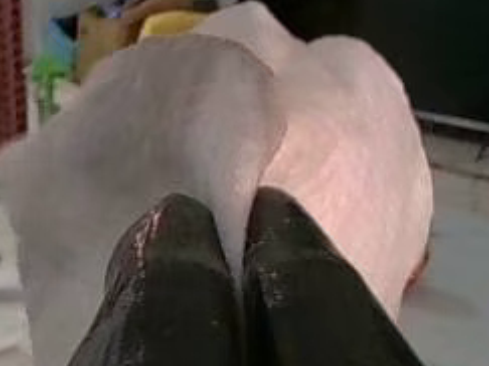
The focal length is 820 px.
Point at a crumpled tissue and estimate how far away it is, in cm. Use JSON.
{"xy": [196, 149], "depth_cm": 10.0}
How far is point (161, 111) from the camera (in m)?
0.11
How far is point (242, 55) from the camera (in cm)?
11.2
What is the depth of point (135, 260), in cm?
7.6
